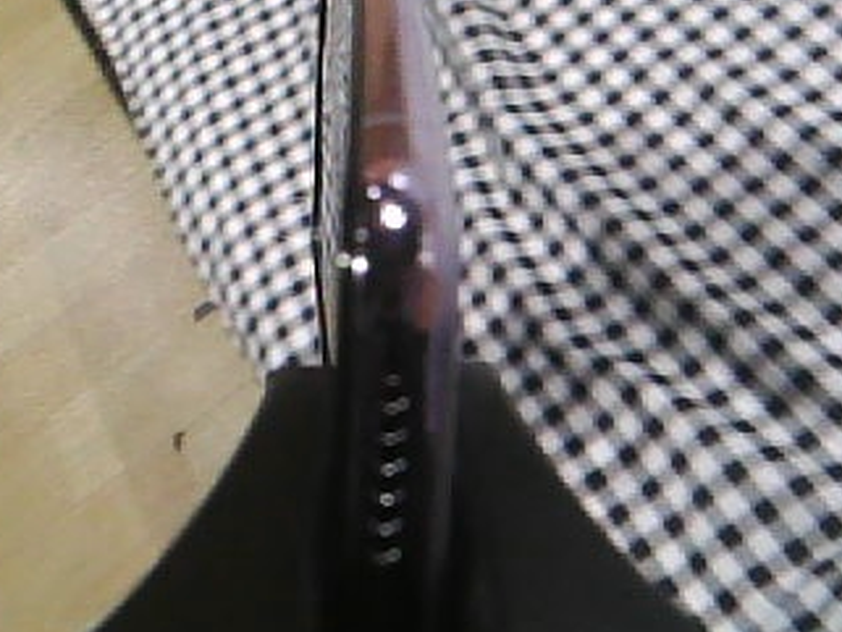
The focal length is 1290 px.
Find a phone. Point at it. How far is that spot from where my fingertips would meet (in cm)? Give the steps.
Where the fingertips would meet: at (384, 468), depth ≈ 12.0 cm
Phone: at (389, 226), depth ≈ 11.0 cm
Ahead = object depth − fingertip depth = 11.0 − 12.0 = -1.0 cm
Right of the fingertips ≈ 0.0 cm
Down from the fingertips ≈ -2.3 cm
Total distance = √(ahead² + right² + down²) = √((-1.0)² + 0.0² + (-2.3)²) = 2.5 cm
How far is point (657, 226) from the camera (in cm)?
69.8
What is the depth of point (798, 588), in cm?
53.8
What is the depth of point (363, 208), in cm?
11.1
